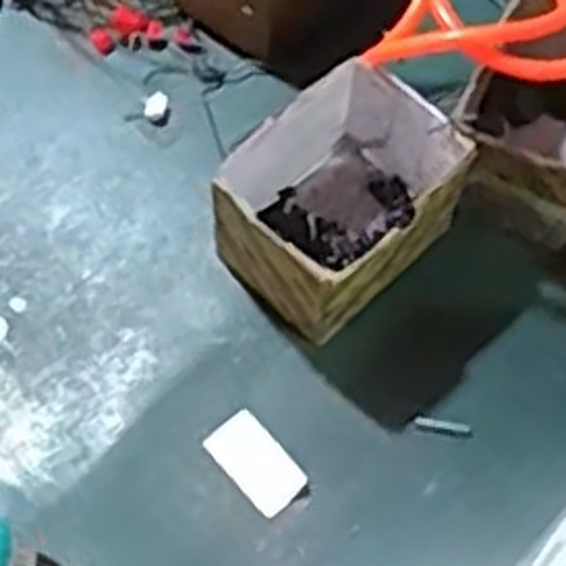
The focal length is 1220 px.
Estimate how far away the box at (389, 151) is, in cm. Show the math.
Endpoints: (426, 100), (242, 285)
Real size ≈ 17.5 cm
Size in the image = √((426 - 242)² + (285 - 100)²) = 261 px
Distance = focal length × real size / size in the image = 1220 × 17.5 / 261 = 81.8 cm
